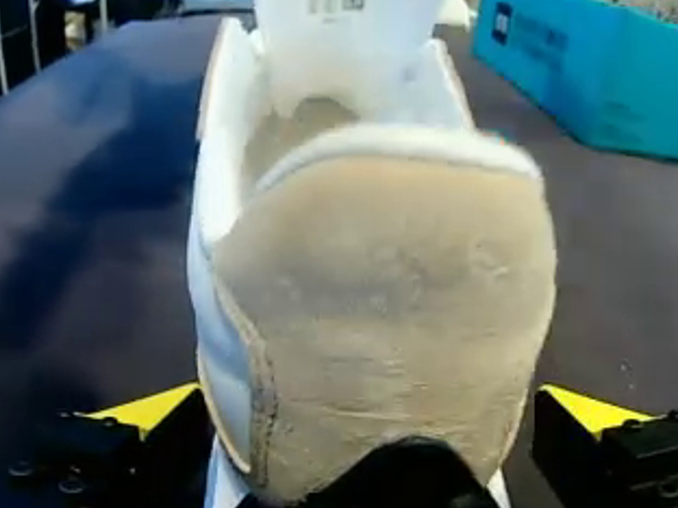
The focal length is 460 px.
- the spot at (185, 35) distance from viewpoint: 65 cm.
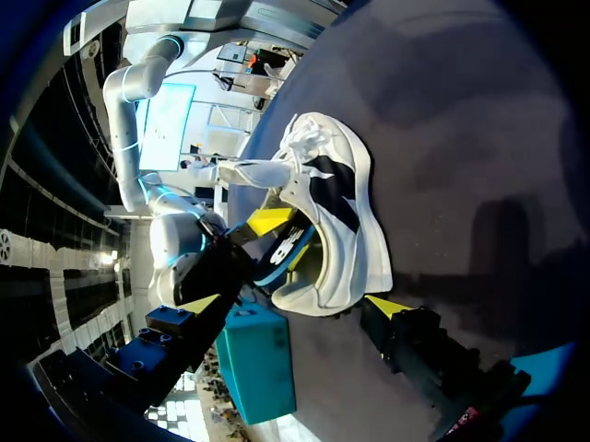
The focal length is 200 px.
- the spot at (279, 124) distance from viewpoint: 47 cm.
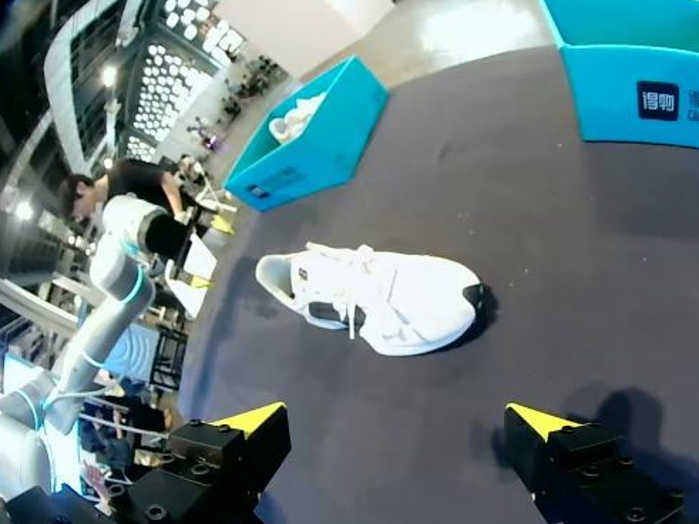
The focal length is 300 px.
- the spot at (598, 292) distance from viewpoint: 21 cm.
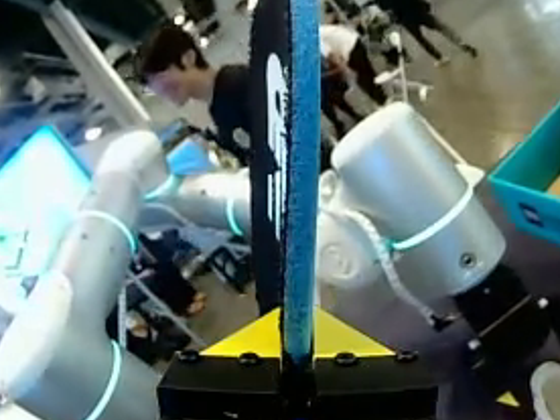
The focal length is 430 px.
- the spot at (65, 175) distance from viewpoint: 189 cm.
